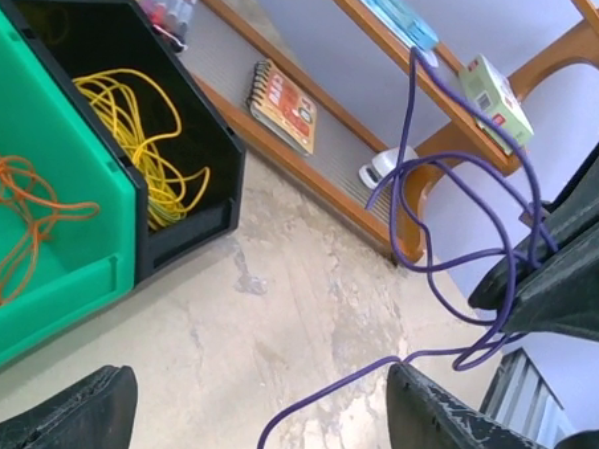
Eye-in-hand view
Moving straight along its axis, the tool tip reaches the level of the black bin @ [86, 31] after 0.310 meters.
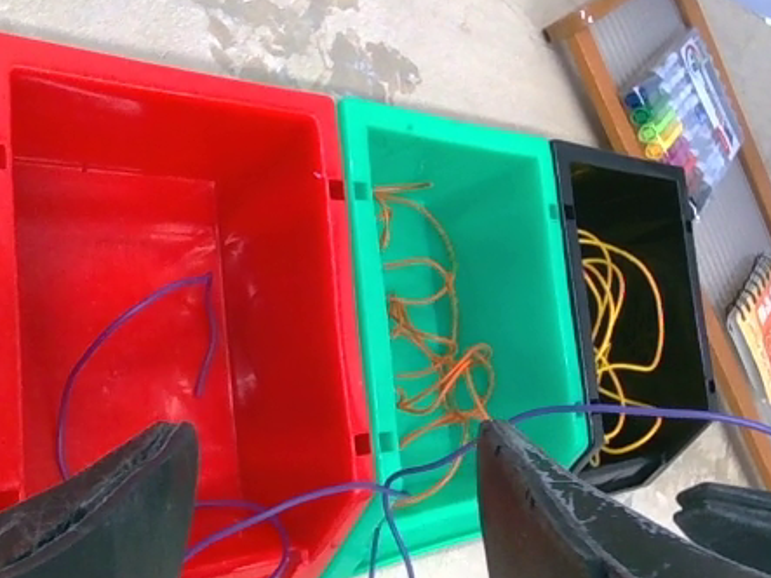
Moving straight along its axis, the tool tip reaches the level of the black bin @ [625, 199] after 0.258 meters.
